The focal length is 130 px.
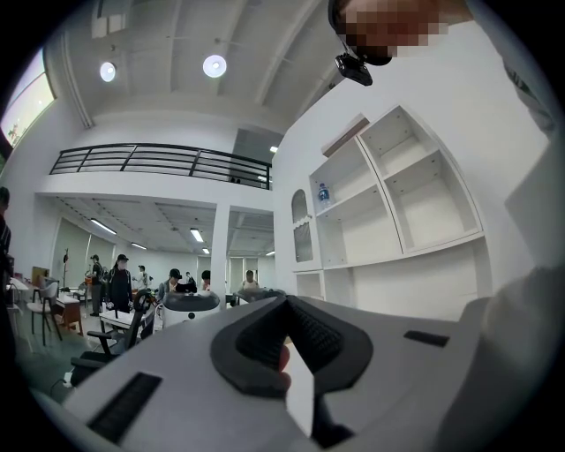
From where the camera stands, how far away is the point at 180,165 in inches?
79.25

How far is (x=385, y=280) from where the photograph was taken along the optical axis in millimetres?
638

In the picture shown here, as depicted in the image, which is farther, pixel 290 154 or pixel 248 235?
pixel 248 235

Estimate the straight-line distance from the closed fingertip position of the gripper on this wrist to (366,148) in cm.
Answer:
70.0

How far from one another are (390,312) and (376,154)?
89.6 cm

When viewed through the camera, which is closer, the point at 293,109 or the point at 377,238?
the point at 377,238

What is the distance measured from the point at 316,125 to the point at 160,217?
371.7cm

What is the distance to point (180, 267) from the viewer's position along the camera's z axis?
460.2 cm

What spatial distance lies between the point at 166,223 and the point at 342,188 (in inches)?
154.69

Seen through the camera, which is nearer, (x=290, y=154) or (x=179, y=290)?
(x=179, y=290)

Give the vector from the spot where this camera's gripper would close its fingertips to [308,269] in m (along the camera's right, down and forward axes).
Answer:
(0.142, 0.212, 0.677)

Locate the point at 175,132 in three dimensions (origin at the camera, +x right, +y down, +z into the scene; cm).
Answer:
(-256.1, -221.1, 221.9)

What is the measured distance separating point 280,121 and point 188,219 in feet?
12.229

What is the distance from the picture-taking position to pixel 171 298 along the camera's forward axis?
32.67 inches

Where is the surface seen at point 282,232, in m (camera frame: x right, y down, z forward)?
(-0.016, 0.085, 1.839)

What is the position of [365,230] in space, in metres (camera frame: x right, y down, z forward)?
(0.494, 0.026, 0.741)

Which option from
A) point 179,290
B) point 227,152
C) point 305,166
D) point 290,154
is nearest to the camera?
point 179,290

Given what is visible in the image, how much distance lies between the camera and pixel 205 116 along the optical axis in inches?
100.29

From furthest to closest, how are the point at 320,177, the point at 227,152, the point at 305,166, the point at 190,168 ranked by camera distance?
the point at 227,152 > the point at 190,168 > the point at 305,166 > the point at 320,177

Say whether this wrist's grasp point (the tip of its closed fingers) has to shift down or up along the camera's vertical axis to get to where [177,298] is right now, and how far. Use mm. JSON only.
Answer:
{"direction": "down", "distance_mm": 547}

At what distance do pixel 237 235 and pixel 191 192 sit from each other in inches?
79.22

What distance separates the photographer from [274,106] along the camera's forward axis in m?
3.197

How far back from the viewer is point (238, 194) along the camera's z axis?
2150mm

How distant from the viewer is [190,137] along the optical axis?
7.795ft

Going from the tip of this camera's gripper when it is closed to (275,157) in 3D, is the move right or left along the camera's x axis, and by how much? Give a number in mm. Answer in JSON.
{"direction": "left", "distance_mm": 170}

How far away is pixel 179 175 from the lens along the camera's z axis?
189.4cm

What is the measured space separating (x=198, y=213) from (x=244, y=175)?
129.8 cm
